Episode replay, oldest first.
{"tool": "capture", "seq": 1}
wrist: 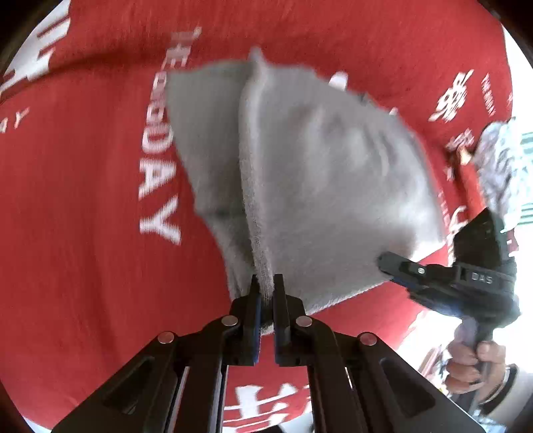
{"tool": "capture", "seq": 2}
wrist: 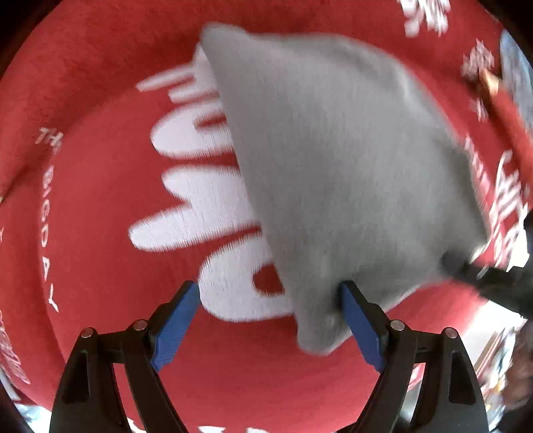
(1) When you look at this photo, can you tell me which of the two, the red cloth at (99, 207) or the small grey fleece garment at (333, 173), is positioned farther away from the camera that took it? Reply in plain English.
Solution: The red cloth lies farther out.
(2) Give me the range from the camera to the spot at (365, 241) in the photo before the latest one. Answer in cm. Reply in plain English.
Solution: 19.0 cm, roughly.
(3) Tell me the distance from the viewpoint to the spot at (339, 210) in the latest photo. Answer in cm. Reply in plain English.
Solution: It's 12.1 cm away.
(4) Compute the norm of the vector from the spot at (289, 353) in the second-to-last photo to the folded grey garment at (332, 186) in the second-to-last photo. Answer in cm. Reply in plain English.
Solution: 15.6 cm or so.
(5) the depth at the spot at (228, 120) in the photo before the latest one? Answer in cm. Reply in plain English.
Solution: Somewhere near 15.9 cm.
